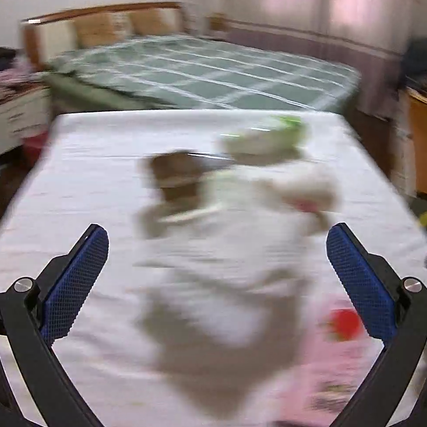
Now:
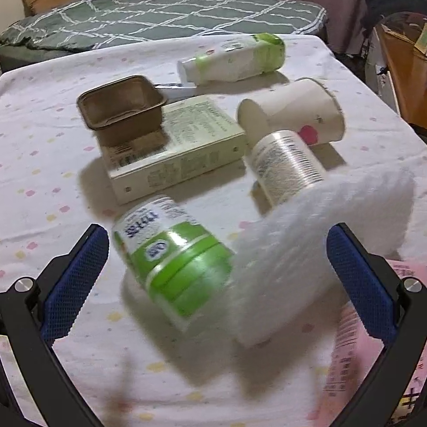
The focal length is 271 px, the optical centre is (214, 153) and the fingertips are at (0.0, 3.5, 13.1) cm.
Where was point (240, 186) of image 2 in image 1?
[252, 237]
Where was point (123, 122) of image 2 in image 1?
[173, 187]
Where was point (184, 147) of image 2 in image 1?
[214, 208]
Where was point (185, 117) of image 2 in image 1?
[218, 185]
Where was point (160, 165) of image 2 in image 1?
[196, 218]
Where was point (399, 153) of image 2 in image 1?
[384, 222]
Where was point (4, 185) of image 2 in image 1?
[71, 213]
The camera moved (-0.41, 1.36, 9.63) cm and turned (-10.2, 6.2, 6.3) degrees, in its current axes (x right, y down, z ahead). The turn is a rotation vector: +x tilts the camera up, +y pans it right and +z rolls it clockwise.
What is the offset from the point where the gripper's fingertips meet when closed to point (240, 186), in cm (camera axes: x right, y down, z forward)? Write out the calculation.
Match in image 1: (252, 237)
Lens distortion: too large to triangulate
Depth by eye ≈ 22.3 cm
Right of the camera = (x − centre x) × depth / focal length = (240 − 214) × 22.3 / 271 = 2.1 cm
Down from the camera = (y − centre y) × depth / focal length = (186 − 153) × 22.3 / 271 = 2.7 cm
From the fingertips = (right, down, depth) − fingertips = (2.1, 2.7, 22.3) − (0.0, 3.5, 13.1) = (2.1, -0.8, 9.2) cm
Between the fingers? no
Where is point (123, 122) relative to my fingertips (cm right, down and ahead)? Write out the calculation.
Match in image 1: (173, 187)
Lens distortion: too large to triangulate
Depth by eye ≈ 19.7 cm
Right of the camera ≈ -6.9 cm
Down from the camera ≈ -2.4 cm
From the fingertips = (right, down, depth) − fingertips = (-6.9, -2.4, 19.7) − (0.0, 3.5, 13.1) = (-6.9, -5.9, 6.6) cm
Between the fingers? no
